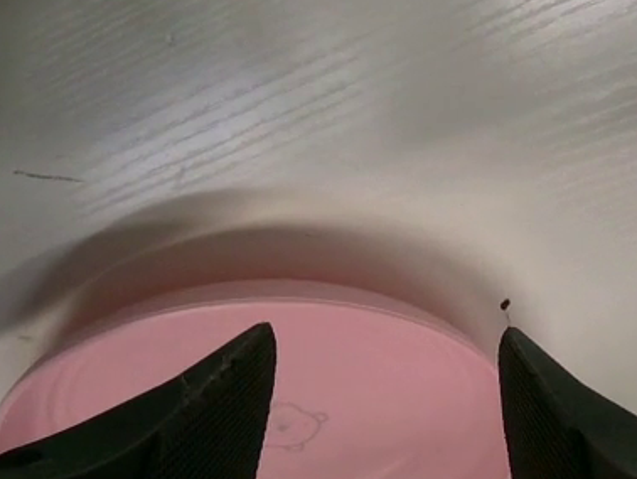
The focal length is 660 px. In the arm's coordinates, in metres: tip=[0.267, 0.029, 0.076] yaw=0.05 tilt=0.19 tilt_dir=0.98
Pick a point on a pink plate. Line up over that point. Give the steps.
Pink plate: pixel (383, 459)
Spot straight below the gripper: (368, 174)
Error right in the image ≈ -0.002 m
Error up in the image ≈ -0.153 m
Image right, in the arm's axes = (cos(yaw), sin(yaw)) = (cos(0.05), sin(0.05)) = (0.999, 0.050)
Image up, in the arm's axes = (-sin(yaw), cos(yaw)) = (-0.050, 0.999)
Move = error right × image right + error up × image up = -0.002 × (0.999, 0.050) + (-0.153) × (-0.050, 0.999) = (0.006, -0.153) m
New position = tip + move = (0.267, 0.029) + (0.006, -0.153) = (0.273, -0.124) m
Length of the move = √(0.006² + (-0.153)²) = 0.153 m
Lined up before moving (within 0.02 m)? 0.153 ≥ 0.02, so no
